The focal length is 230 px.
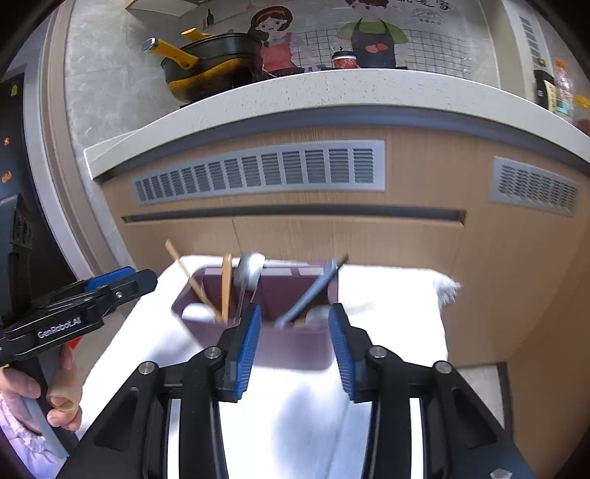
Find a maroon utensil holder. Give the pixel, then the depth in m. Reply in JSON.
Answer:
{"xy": [295, 343], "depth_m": 0.218}

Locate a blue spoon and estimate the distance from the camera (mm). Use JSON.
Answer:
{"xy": [310, 295], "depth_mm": 253}

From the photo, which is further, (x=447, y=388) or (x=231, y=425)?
(x=231, y=425)

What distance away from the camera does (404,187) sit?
31.5 cm

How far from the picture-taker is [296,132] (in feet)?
1.041

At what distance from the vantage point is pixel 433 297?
0.318 m

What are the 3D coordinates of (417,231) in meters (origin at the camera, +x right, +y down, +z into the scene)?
(0.212, -0.032, 0.347)

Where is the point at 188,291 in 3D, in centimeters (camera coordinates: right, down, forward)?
(-13.3, 5.2, 26.2)

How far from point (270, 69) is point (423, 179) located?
0.787 m

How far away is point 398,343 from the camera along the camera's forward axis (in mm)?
266

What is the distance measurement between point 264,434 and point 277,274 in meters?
0.196

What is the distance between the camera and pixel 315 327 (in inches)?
7.83

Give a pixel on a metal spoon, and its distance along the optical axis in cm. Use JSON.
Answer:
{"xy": [251, 269], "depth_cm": 27.5}

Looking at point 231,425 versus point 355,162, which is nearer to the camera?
point 231,425

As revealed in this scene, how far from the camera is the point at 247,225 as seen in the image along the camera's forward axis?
17.53 inches

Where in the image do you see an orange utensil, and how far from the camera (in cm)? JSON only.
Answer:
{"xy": [227, 284], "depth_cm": 27.5}

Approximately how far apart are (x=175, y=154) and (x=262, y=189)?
0.690ft

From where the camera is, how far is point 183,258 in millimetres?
523

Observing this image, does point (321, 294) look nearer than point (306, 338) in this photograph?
No

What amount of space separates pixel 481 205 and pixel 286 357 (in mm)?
381

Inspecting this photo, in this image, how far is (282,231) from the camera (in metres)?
0.430

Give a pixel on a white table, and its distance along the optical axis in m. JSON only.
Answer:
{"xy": [398, 313], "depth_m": 0.308}
